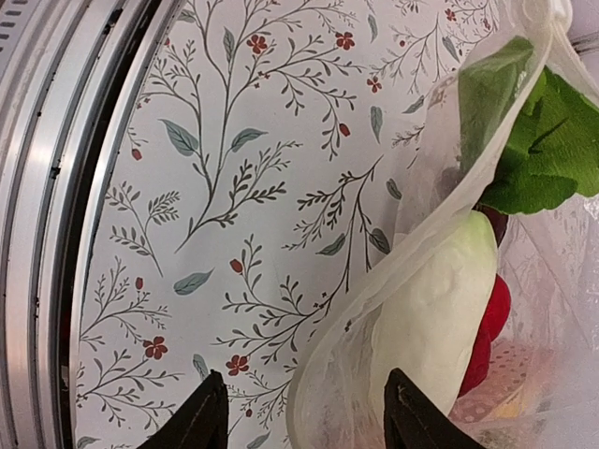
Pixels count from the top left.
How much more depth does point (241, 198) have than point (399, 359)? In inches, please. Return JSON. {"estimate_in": 3.4}
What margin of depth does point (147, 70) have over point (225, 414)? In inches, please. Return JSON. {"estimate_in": 3.9}
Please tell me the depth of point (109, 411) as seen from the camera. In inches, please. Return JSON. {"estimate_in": 7.4}
